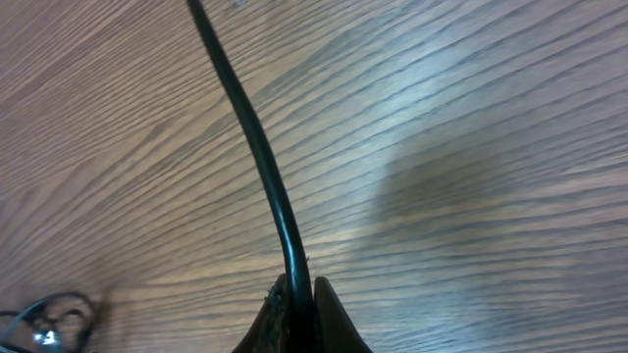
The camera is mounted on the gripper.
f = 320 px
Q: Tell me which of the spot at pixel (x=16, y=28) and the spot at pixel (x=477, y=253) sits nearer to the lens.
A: spot at pixel (x=477, y=253)
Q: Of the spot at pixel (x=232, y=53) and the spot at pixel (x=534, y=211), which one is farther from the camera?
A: spot at pixel (x=232, y=53)
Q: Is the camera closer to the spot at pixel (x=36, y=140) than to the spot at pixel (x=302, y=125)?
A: no
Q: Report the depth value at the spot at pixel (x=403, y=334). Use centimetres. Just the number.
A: 20.5
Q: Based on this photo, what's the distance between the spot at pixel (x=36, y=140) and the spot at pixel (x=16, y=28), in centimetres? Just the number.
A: 10.5
